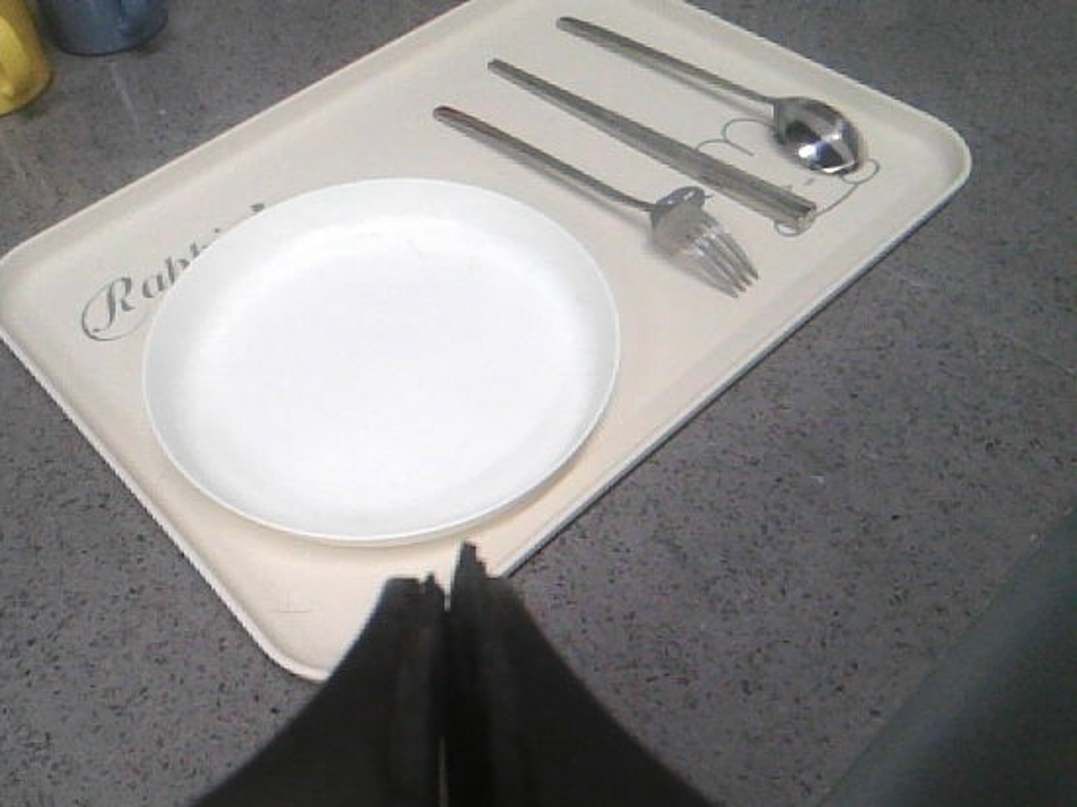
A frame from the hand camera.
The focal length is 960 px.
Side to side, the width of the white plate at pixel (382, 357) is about 180 mm.
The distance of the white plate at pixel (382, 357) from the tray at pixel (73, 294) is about 146 mm.
